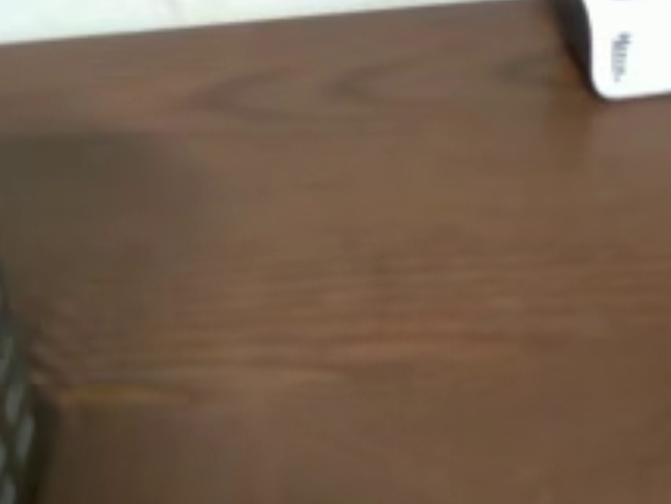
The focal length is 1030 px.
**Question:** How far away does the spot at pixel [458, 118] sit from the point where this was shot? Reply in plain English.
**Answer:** It's roughly 63.0 centimetres from the lens.

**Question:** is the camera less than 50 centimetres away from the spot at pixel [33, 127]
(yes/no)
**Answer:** no

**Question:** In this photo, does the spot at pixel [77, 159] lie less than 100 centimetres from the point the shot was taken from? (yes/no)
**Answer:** yes

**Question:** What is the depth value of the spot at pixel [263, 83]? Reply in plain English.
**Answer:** About 67.8 centimetres from the camera.

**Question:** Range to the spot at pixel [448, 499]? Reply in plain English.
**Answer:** Somewhere near 43.1 centimetres.

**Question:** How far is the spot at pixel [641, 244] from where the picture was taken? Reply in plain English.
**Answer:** The depth is 53.2 centimetres.

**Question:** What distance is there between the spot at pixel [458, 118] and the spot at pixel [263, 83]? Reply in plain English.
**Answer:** It comes to 13.4 centimetres.

